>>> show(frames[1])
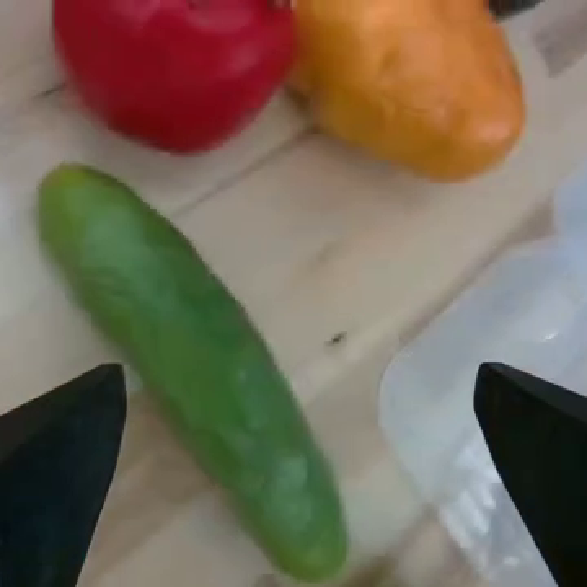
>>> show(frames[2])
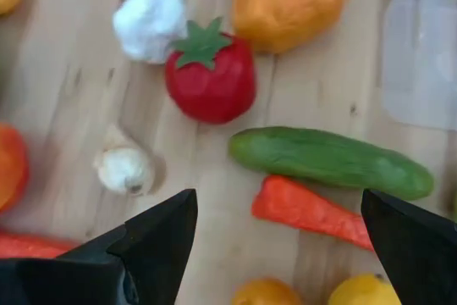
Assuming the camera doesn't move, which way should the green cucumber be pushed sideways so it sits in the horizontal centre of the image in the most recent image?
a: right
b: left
b
